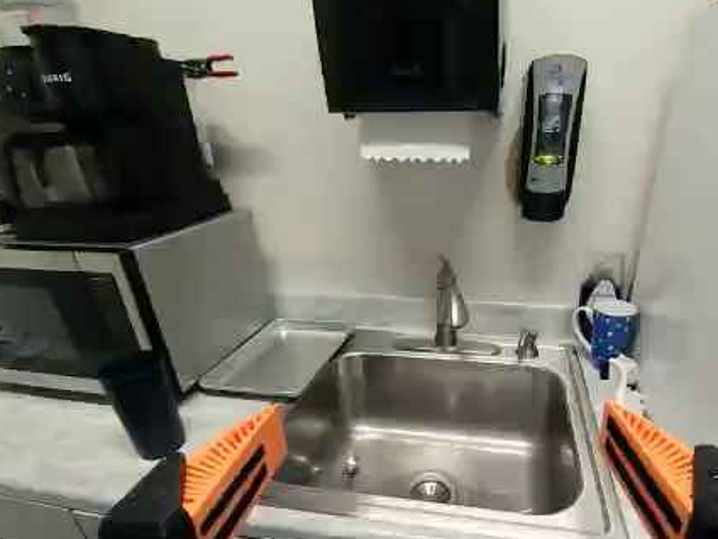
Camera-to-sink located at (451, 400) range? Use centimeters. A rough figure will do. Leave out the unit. 90
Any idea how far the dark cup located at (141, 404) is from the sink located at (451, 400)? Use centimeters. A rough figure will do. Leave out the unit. 60
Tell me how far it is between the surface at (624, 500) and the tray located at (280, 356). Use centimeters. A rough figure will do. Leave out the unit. 77
